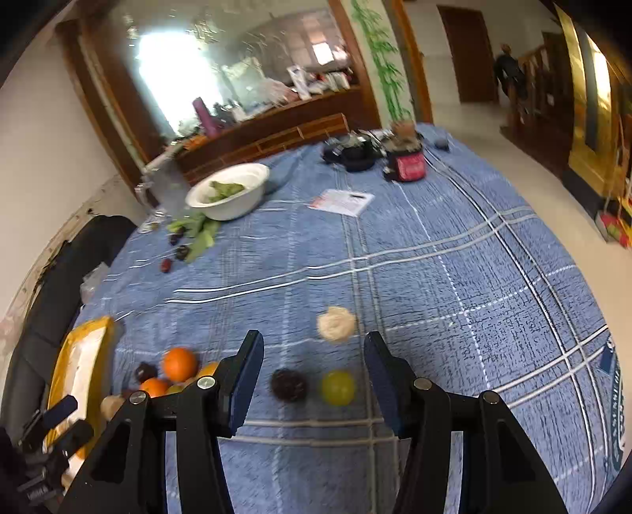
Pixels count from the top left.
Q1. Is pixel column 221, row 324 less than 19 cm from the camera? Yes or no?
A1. No

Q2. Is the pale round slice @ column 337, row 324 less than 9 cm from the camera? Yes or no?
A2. No

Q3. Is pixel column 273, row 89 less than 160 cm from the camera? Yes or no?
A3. Yes

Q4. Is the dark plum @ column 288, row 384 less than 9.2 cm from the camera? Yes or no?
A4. No

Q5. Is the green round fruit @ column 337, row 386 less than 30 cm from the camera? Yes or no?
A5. Yes

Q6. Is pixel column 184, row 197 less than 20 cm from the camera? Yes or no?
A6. No

